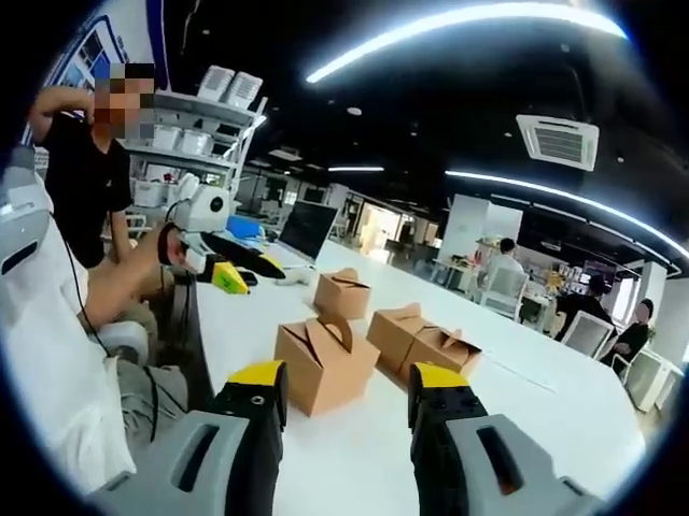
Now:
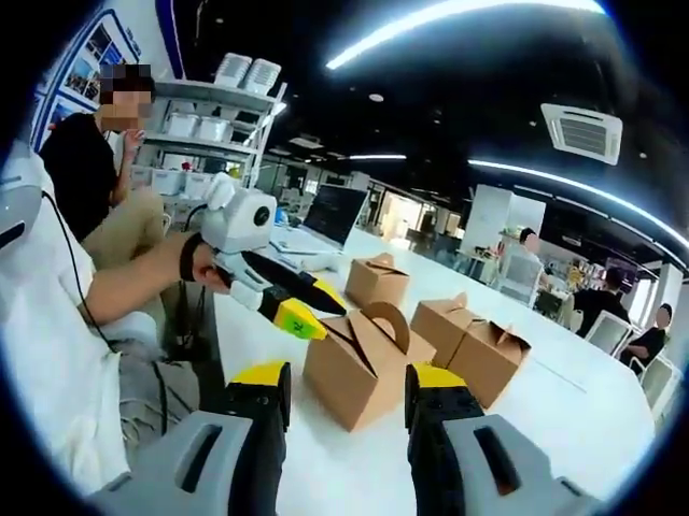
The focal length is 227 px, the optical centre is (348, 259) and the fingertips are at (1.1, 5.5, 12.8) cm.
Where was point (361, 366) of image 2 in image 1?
[312, 361]
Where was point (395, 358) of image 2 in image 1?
[341, 356]
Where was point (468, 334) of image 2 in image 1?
[417, 339]
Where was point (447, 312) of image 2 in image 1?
[399, 319]
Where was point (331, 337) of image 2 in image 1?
[291, 338]
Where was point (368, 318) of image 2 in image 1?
[322, 324]
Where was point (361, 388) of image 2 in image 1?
[314, 380]
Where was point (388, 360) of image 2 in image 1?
[334, 358]
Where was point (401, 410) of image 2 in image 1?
[357, 404]
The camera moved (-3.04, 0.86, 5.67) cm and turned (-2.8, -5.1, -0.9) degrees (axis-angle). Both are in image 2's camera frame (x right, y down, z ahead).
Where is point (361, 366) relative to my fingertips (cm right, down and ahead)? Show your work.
Match in image 1: (312, 361)
Lens distortion: too large to triangulate
Estimated depth: about 17.0 cm
Right of the camera: about 1.1 cm
Down from the camera: about 8.7 cm
From the fingertips = (right, down, depth) - fingertips = (1.1, 8.7, 17.0) - (1.1, 5.5, 12.8) = (0.0, 3.2, 4.2) cm
Would closing now pinch that exact spot? no
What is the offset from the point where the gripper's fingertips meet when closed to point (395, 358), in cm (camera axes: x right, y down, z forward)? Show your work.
Match in image 1: (341, 356)
Lens distortion: too large to triangulate
Estimated depth: about 18.3 cm
Right of the camera: about 4.2 cm
Down from the camera: about 8.7 cm
From the fingertips = (right, down, depth) - fingertips = (4.2, 8.7, 18.3) - (1.1, 5.5, 12.8) = (3.1, 3.2, 5.5) cm
Would closing now pinch that exact spot? no
